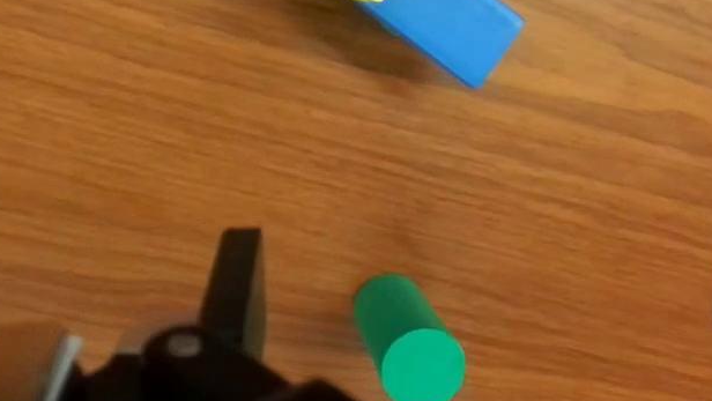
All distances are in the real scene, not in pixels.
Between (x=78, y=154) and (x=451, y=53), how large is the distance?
0.150 m

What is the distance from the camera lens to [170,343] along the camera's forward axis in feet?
0.374

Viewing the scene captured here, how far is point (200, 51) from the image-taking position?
12.83 inches

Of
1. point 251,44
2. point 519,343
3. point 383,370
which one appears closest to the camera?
point 383,370

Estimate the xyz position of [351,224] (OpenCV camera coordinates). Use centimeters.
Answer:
(-0.2, 1.0, 35.0)

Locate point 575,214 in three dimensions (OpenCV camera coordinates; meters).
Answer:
(0.094, 0.006, 0.363)

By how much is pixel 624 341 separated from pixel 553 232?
0.063 metres

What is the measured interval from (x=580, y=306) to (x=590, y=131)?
7.8cm

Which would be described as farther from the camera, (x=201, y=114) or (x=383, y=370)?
(x=201, y=114)

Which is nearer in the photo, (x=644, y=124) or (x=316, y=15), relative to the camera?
(x=316, y=15)

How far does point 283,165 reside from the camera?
341mm

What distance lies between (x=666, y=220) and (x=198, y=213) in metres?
0.200

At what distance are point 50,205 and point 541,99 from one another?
201mm

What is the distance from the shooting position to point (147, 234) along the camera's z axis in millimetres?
340

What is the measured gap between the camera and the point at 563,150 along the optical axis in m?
0.355

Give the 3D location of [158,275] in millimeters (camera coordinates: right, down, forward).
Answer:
(-80, 30, 344)

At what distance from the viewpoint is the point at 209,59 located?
12.88 inches

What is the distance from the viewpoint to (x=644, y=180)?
36.3 cm

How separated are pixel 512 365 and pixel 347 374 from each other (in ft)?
0.240

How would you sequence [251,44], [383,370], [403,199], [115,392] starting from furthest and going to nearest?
[403,199] → [251,44] → [383,370] → [115,392]

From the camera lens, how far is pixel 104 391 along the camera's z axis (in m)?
0.114

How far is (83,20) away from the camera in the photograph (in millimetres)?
318

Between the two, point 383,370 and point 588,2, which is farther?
point 588,2
